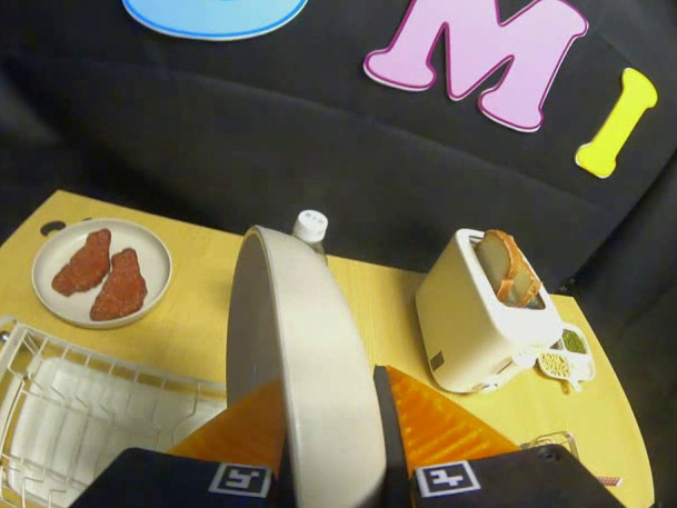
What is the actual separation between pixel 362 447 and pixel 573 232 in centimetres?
89.9

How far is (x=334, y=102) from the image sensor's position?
488 mm

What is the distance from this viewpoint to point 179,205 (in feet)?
1.914

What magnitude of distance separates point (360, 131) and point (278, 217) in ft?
0.723

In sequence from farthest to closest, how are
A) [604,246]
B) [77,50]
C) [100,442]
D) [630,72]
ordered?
[604,246] → [630,72] → [77,50] → [100,442]

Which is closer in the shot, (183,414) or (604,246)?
(183,414)

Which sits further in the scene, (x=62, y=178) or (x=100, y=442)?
(x=62, y=178)

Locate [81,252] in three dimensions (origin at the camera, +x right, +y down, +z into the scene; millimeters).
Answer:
(-349, 6, 407)

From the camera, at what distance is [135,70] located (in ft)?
1.326

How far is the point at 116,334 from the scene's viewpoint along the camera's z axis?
363mm

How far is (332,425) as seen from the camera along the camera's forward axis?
0.282 feet

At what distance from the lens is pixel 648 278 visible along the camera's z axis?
746 mm

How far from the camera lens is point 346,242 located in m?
0.685

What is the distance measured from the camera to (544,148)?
22.87 inches

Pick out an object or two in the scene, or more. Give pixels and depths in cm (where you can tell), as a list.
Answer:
- plate (300, 369)
- white bottle cap (311, 226): 32.5 cm
- worktop (384, 291): 55.3 cm
- white wire dish rack (49, 414)

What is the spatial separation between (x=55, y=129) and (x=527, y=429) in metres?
0.906

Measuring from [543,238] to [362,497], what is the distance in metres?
0.842

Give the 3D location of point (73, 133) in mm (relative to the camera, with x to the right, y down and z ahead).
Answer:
(-450, -220, 463)
